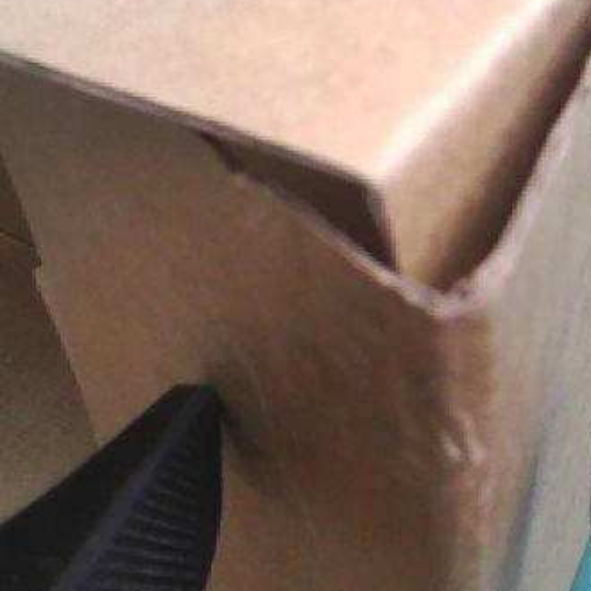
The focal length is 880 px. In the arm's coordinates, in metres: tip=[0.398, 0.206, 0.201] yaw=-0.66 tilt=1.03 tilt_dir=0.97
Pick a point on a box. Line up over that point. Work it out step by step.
Box: pixel (312, 102)
Where the gripper would land: (409, 450)
Gap right in the image ~ -0.005 m
Gap up in the image ~ 0.009 m
Image right, in the arm's axes = (cos(yaw), sin(yaw)) = (cos(-0.66), sin(-0.66)) = (0.790, -0.613)
Image up, in the arm's axes = (-sin(yaw), cos(yaw)) = (0.613, 0.790)
Move = gap right * image right + gap up * image up = -0.005 * (0.790, -0.613) + 0.009 * (0.613, 0.790) = (0.002, 0.010) m
New position = tip + move = (0.398, 0.206) + (0.002, 0.010) = (0.400, 0.216) m
Distance to move = sqrt(0.002**2 + 0.010**2) = 0.010 m
Lined up before the move (within 0.02 m)? 0.010 < 0.02, so yes
